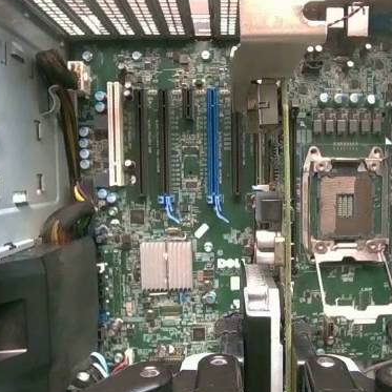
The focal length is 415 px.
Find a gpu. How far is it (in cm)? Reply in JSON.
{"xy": [262, 338], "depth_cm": 12.3}
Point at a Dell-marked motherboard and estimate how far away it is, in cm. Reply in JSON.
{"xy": [180, 161], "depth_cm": 35.9}
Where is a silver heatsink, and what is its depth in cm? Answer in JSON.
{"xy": [165, 264], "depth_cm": 36.1}
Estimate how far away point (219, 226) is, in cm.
36.4
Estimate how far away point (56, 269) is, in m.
0.261
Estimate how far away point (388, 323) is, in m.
0.376
